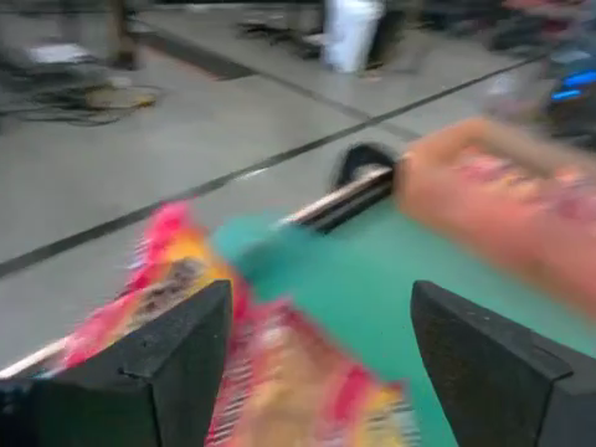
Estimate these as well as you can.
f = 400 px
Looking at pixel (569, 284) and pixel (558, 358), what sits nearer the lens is pixel (558, 358).
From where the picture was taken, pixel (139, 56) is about 3.52 m away.
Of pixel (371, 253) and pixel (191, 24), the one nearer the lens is pixel (371, 253).
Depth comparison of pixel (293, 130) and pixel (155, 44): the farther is pixel (155, 44).
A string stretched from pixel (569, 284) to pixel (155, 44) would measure 4.28 m.
